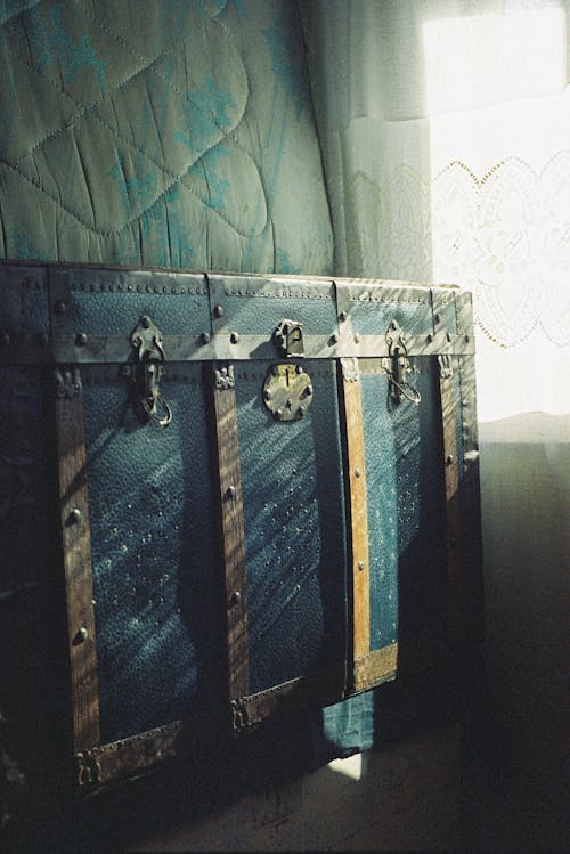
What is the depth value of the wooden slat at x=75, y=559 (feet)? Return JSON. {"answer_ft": 4.1}
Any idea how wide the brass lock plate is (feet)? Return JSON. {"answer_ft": 0.2}
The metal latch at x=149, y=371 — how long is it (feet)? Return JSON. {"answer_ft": 0.4}
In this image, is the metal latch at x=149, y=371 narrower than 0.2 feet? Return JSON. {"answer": true}
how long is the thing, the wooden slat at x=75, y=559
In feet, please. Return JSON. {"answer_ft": 1.3}
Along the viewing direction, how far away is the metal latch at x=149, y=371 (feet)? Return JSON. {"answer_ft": 4.3}
